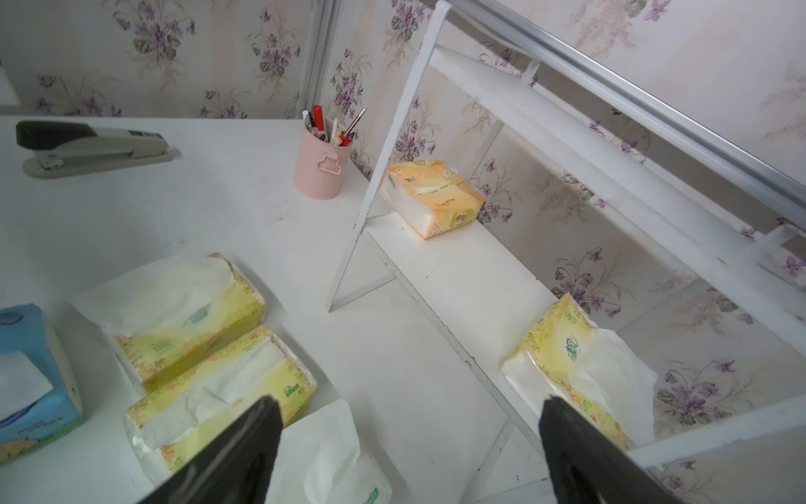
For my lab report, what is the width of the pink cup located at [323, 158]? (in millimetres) Approximately 89 mm
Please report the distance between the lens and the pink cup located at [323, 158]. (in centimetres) Approximately 51.6 cm
